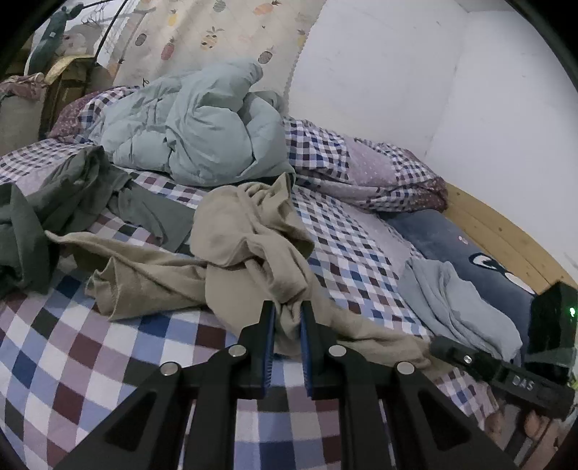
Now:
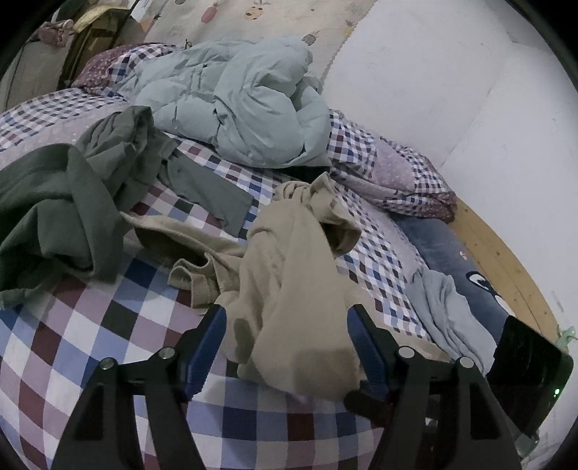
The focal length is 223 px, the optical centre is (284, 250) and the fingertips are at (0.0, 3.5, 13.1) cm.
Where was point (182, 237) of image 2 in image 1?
[95, 247]
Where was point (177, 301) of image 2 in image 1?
[92, 309]
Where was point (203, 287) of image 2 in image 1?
[106, 293]
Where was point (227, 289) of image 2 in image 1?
[125, 291]
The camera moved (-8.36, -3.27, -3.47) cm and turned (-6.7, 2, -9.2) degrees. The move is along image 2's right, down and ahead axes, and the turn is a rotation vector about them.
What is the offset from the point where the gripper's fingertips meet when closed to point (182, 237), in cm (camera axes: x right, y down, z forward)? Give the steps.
In image 1: (95, 247)
Lens distortion: too large to triangulate
Estimated depth ≈ 16.1 cm
Right of the camera ≈ -8.0 cm
Down from the camera ≈ -1.1 cm
From the fingertips = (right, down, depth) - fingertips = (-8.0, -1.1, 16.1) - (0.0, 3.5, 13.1) = (-8.0, -4.6, 3.0) cm
Between the fingers? no
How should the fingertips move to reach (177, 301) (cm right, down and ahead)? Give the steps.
In image 1: (92, 309)
Lens distortion: too large to triangulate
Estimated depth ≈ 16.1 cm
Right of the camera ≈ -8.6 cm
Down from the camera ≈ 4.1 cm
From the fingertips = (right, down, depth) - fingertips = (-8.6, 4.1, 16.1) - (0.0, 3.5, 13.1) = (-8.6, 0.6, 3.0) cm
Between the fingers? no
